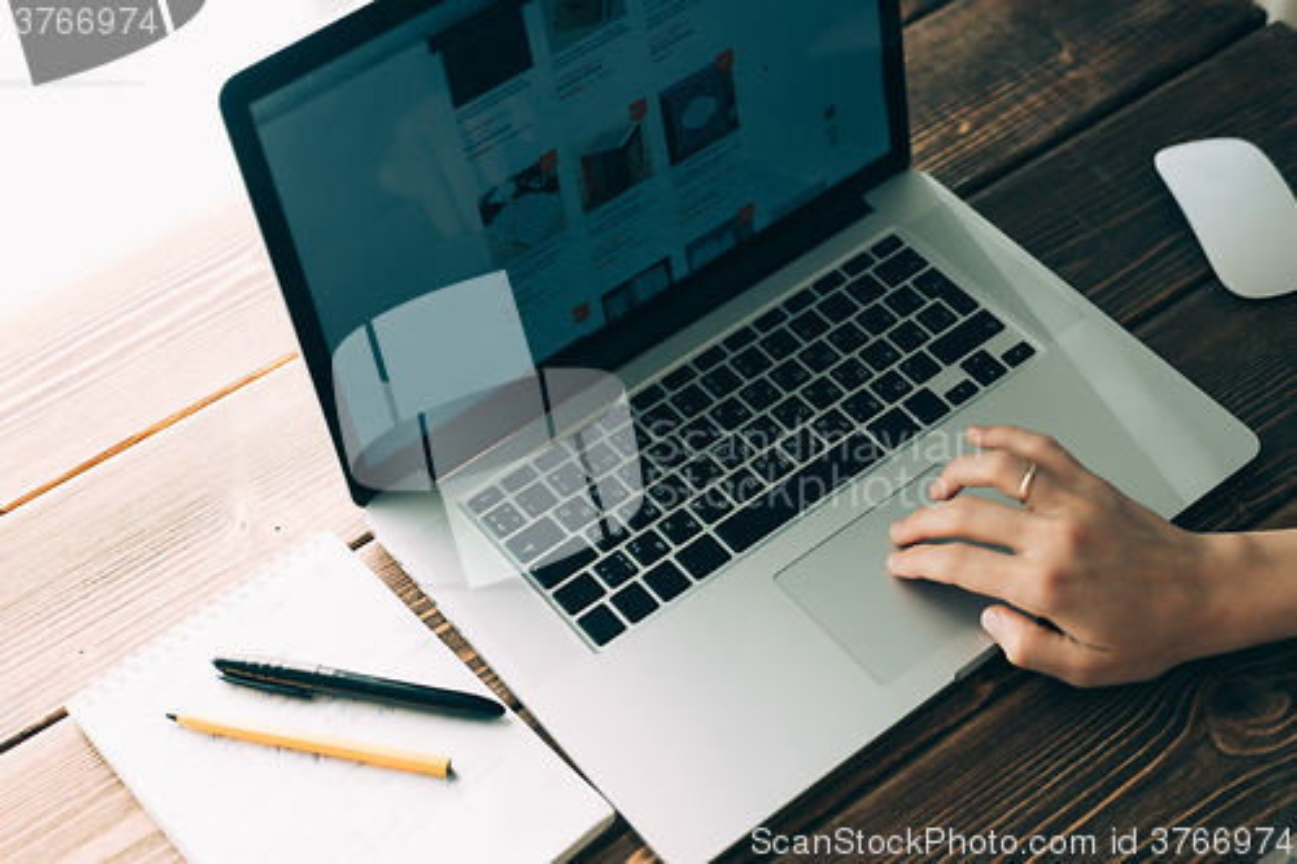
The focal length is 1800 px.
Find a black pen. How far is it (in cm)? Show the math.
Pixel: (348, 686)
Opposite edges: (214, 665), (501, 709)
Size in pixels = sqrt((501 - 214)**2 + (709 - 665)**2) = 290 px
Real size ~ 12.8 cm
Depth = focal length * real size / size in pixels = 1800 * 12.8 / 290 = 79.4 cm
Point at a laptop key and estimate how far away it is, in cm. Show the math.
Pixel: (797, 494)
Opposite edges: (725, 543), (872, 442)
Size in pixels = sqrt((872 - 725)**2 + (543 - 442)**2) = 178 px
Real size ~ 8.3 cm
Depth = focal length * real size / size in pixels = 1800 * 8.3 / 178 = 83.9 cm
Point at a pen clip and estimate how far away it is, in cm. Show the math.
Pixel: (265, 686)
Opposite edges: (219, 675), (312, 696)
Size in pixels = sqrt((312 - 219)**2 + (696 - 675)**2) = 95 px
Real size ~ 4.3 cm
Depth = focal length * real size / size in pixels = 1800 * 4.3 / 95 = 81.5 cm
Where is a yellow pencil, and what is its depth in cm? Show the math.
Pixel: (317, 743)
Opposite edges: (167, 717), (450, 769)
Size in pixels = sqrt((450 - 167)**2 + (769 - 717)**2) = 288 px
Real size ~ 12.4 cm
Depth = focal length * real size / size in pixels = 1800 * 12.4 / 288 = 77.5 cm
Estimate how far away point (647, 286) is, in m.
0.886
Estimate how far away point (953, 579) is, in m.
0.788
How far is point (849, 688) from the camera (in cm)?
77.9
